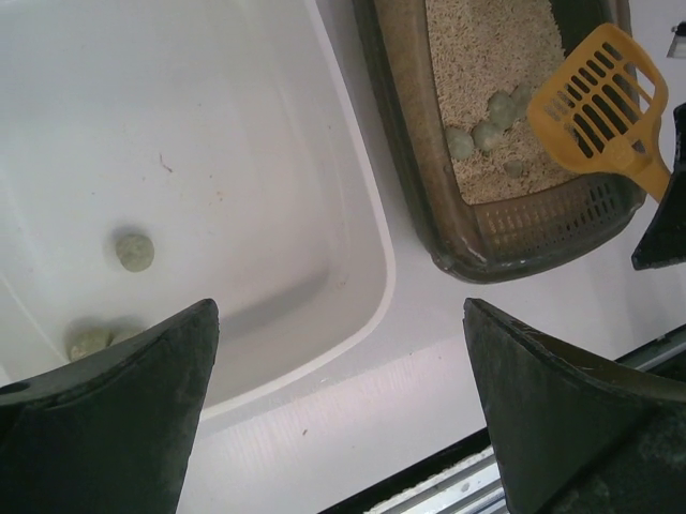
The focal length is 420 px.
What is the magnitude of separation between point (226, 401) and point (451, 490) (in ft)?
0.935

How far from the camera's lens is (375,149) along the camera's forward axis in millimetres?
405

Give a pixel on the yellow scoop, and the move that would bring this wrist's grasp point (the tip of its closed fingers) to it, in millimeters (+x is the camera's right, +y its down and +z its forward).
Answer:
[595, 102], offset (214, -151, 201)

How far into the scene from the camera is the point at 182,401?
11.6cm

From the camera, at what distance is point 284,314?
0.377m

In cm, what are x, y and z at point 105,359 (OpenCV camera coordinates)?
(-5.3, 2.2, 9.2)

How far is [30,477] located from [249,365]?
0.277 m

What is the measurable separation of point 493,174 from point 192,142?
0.292 metres

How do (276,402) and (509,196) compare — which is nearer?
(276,402)

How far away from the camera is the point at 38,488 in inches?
2.56

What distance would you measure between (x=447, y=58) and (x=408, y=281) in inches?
8.86

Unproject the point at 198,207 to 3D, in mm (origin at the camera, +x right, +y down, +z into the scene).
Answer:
(-126, -43, 355)

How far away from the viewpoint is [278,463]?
380 mm

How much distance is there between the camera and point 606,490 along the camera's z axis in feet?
0.238

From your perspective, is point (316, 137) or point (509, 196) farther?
point (509, 196)

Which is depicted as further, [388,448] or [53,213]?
[388,448]

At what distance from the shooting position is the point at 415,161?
1.150 feet

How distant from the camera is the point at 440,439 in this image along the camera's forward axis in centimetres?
43.2
